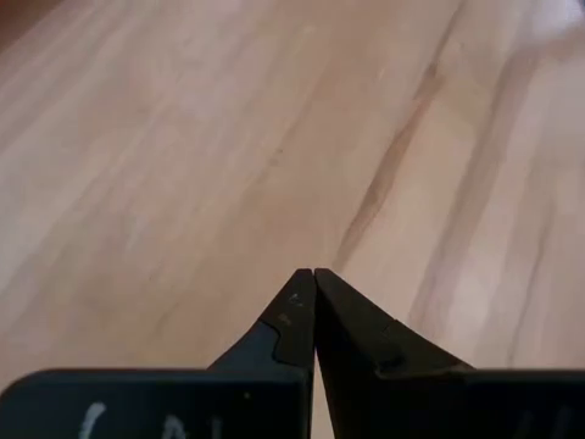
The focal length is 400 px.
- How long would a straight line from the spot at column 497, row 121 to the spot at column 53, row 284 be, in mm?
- approximately 244 millimeters
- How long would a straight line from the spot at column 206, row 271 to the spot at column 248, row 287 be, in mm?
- approximately 17 millimeters
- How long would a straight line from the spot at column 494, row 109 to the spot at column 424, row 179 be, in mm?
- approximately 81 millimeters
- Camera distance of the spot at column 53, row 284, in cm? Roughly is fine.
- approximately 12 centimeters
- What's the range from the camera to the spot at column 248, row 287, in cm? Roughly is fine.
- approximately 15 centimeters
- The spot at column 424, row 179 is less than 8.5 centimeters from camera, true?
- no
